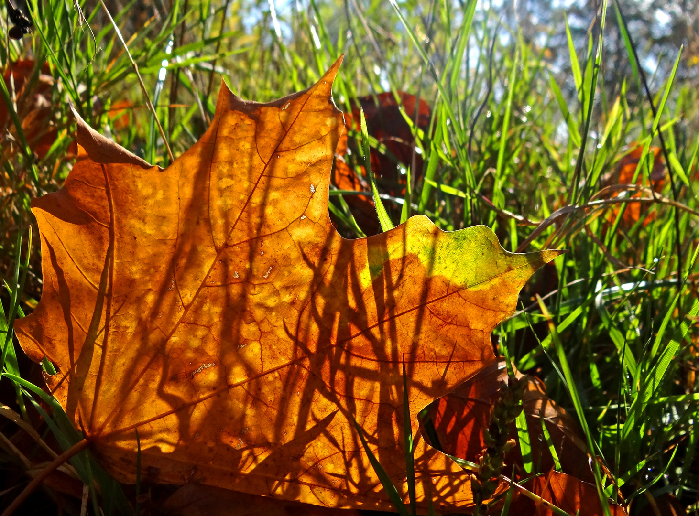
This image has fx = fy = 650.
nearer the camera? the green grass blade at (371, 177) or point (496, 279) point (496, 279)
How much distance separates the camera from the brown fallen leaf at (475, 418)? approximately 0.182 m
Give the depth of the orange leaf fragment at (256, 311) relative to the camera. approximately 0.161 m
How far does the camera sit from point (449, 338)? approximately 0.160 m
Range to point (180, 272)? approximately 0.159 m
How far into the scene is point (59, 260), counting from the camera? approximately 0.157 m
